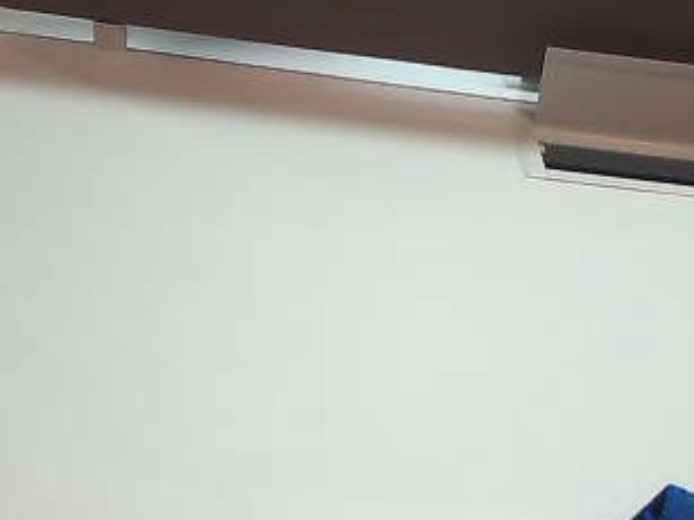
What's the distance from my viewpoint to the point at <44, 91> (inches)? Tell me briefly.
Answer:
Estimated at 28.8 inches.
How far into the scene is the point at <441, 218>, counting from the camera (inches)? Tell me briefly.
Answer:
About 23.5 inches.
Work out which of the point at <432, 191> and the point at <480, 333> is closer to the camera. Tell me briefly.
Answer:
Looks like the point at <480, 333>.
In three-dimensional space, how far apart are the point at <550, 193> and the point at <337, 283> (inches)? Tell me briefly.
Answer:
About 7.9 inches apart.
